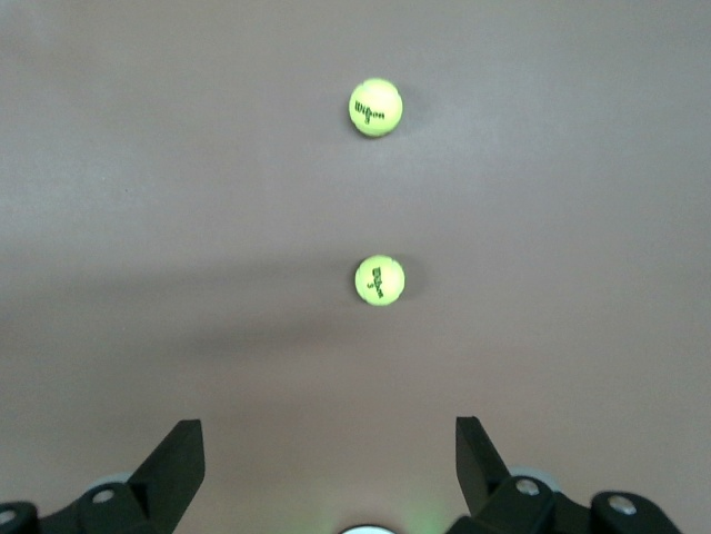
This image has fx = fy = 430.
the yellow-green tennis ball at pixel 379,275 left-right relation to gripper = right
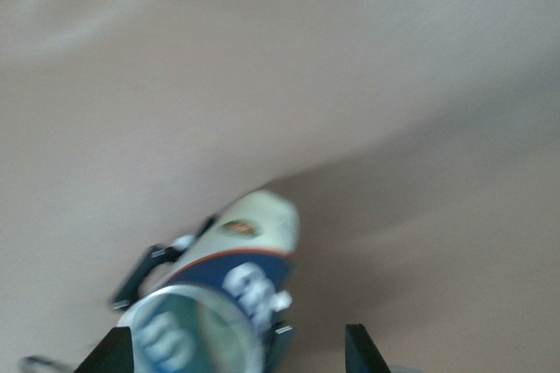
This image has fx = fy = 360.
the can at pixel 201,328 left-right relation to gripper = left
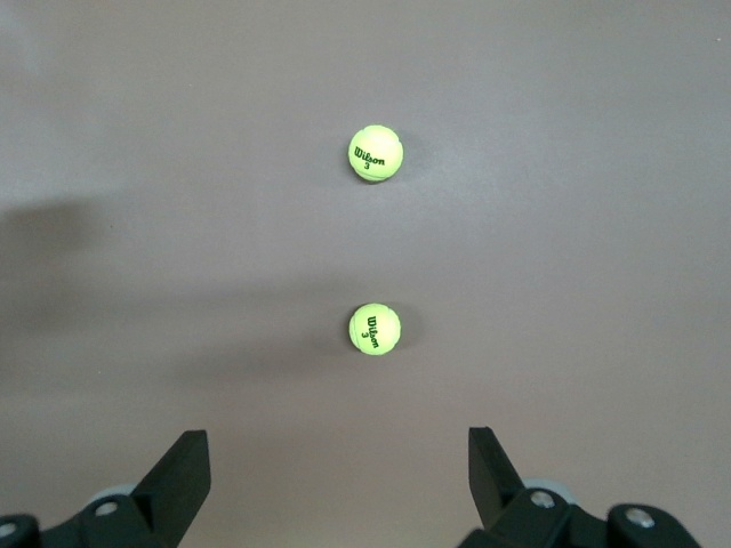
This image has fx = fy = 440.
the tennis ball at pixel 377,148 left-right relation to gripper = right
